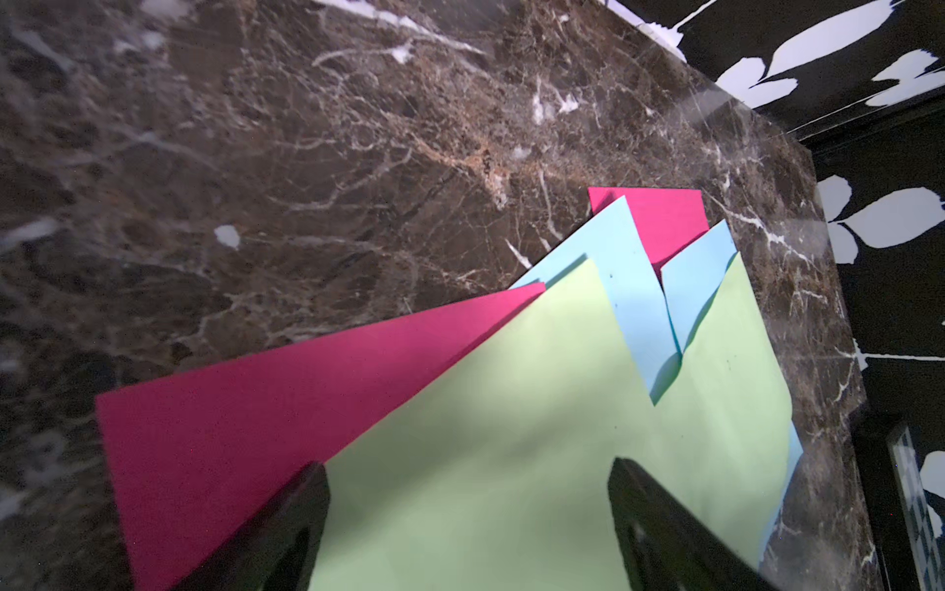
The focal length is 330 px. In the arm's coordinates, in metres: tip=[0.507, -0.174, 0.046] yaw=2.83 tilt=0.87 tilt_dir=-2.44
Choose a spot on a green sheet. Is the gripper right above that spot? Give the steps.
Green sheet: at (470, 503)
Where the gripper would land: (426, 456)
Gap right in the image ≈ 0.017 m
Gap up in the image ≈ -0.017 m
Image right, in the arm's axes = (cos(yaw), sin(yaw)) = (cos(2.83), sin(2.83)) = (-0.952, 0.307)
Image up, in the arm's axes = (-sin(yaw), cos(yaw)) = (-0.307, -0.952)
Move = gap right · image right + gap up · image up = 0.017 · (-0.952, 0.307) + (-0.017) · (-0.307, -0.952) = (-0.011, 0.021) m
Target = tip + move = (0.507, -0.174) + (-0.011, 0.021) = (0.496, -0.153) m
Length of the move = √((-0.011)² + 0.021²) = 0.024 m
Lined up (within 0.02 m)? 0.024 ≥ 0.02, so no
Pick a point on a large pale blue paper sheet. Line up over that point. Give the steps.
Large pale blue paper sheet: at (605, 241)
Where the gripper would land: (426, 456)
Gap right in the image ≈ 0.108 m
Gap up in the image ≈ 0.095 m
Image right, in the arm's axes = (cos(yaw), sin(yaw)) = (cos(2.83), sin(2.83)) = (-0.952, 0.307)
Image up, in the arm's axes = (-sin(yaw), cos(yaw)) = (-0.307, -0.952)
Move = gap right · image right + gap up · image up = 0.108 · (-0.952, 0.307) + 0.095 · (-0.307, -0.952) = (-0.132, -0.057) m
Target = tip + move = (0.507, -0.174) + (-0.132, -0.057) = (0.375, -0.231) m
Length of the move = √((-0.132)² + (-0.057)²) = 0.144 m
Already lined up (within 0.02 m)? 0.144 ≥ 0.02, so no
